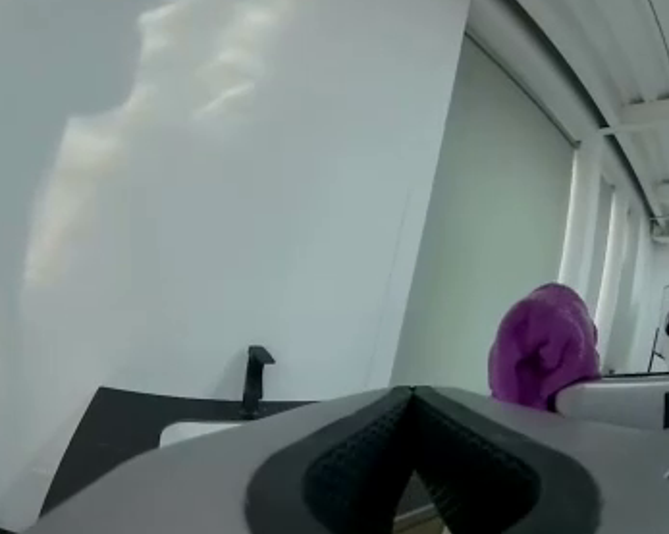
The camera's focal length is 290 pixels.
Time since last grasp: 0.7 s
[request] What's the length of the vector from the cloth at (542, 342) to the faucet at (253, 378)? Tell me briefly.
[reply] roughly 0.738 m
[request] Farther one, pixel (257, 108) or pixel (205, 428)? Tell me briefly.
[reply] The farther one is pixel (257, 108).
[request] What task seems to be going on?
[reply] It looks like a wiping or cleaning task, though the gripper isn't clearly doing anything yet.
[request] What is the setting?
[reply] It looks like a sink area with a dark countertop against a glossy white wall, in a bright white room.
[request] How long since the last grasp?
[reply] 0.7 s
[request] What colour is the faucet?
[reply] The faucet is black.
[request] Next: pixel (218, 180) or the cloth at (542, 342), which is closer to the camera? Tell me briefly.
[reply] Pretty sure it's the cloth at (542, 342).
